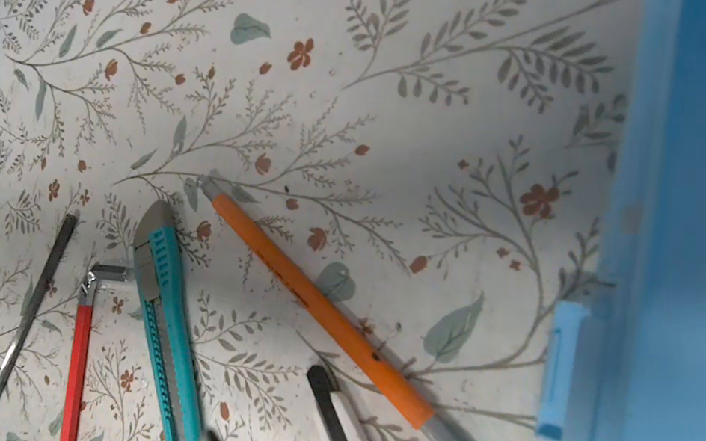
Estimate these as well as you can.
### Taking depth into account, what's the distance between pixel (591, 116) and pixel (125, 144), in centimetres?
Roughly 27.5 centimetres.

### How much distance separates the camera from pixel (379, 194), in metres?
Close to 0.263 metres.

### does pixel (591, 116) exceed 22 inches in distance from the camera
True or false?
False

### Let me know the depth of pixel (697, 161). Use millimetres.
Close to 216 millimetres.

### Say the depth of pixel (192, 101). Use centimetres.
Roughly 32.6 centimetres from the viewpoint.

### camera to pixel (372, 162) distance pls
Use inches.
Around 10.5 inches.

